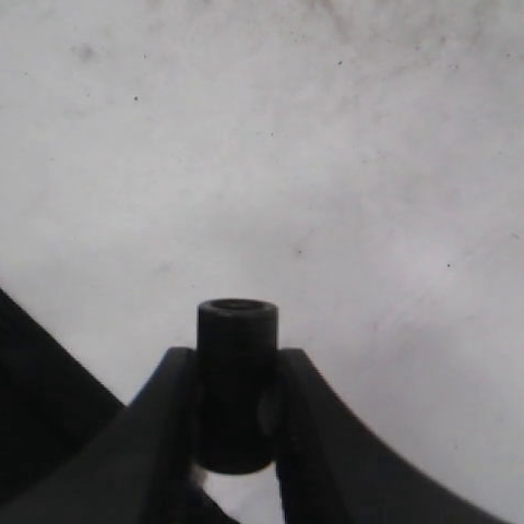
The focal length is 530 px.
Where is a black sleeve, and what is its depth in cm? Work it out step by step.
Pixel: (236, 399)
Opposite edges: (236, 474), (238, 299)
Apparent span = sqrt((238 - 236)^2 + (474 - 299)^2) = 175 px
True span: about 3.5 cm
Distance = focal length * true span / apparent span = 530 * 3.5 / 175 = 10.6 cm
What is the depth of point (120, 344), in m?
0.295
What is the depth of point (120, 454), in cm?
7.5
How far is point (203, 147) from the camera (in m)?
0.288
